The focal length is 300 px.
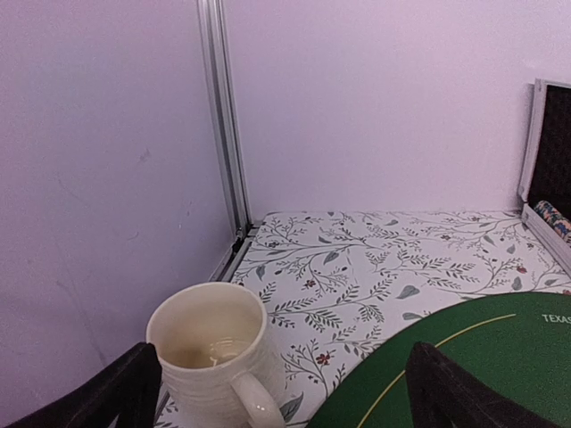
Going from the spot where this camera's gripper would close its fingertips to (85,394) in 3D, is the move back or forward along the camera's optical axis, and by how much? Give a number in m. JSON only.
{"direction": "back", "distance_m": 0.037}

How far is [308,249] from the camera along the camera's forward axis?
428 mm

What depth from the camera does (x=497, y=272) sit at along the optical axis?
1.046 feet

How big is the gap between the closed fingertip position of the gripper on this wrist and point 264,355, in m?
0.107

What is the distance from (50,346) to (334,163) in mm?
448

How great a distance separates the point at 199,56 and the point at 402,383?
0.480 metres

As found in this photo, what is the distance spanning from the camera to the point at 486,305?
27.4 cm

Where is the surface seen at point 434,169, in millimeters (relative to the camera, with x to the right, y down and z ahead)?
(248, -66, 452)

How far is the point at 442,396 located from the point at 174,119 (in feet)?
1.251

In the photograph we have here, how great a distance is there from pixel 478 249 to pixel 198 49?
1.647 ft

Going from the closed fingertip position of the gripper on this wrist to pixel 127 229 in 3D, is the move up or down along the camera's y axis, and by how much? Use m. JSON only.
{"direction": "up", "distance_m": 0.032}

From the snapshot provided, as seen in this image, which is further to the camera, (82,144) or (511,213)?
(511,213)

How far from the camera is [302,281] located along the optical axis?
363 millimetres

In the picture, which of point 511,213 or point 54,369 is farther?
point 511,213

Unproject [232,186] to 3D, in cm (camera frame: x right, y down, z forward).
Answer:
(-8.7, -4.0, 51.6)

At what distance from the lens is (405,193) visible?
18.94 inches

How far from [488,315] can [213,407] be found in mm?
281

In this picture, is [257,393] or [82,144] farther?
[82,144]

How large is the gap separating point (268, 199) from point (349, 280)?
9.31 inches

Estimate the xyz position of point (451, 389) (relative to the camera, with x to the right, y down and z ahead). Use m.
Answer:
(0.045, 0.048, 0.063)

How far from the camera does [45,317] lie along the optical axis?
0.568ft

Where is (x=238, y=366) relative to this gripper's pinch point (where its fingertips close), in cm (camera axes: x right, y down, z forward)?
(-2.8, 4.5, 7.6)

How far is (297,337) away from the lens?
284mm

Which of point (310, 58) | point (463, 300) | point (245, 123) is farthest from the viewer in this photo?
point (245, 123)

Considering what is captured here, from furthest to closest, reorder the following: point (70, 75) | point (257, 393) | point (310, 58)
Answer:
point (310, 58) > point (70, 75) > point (257, 393)

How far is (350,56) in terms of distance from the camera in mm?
404

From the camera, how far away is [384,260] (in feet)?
1.247
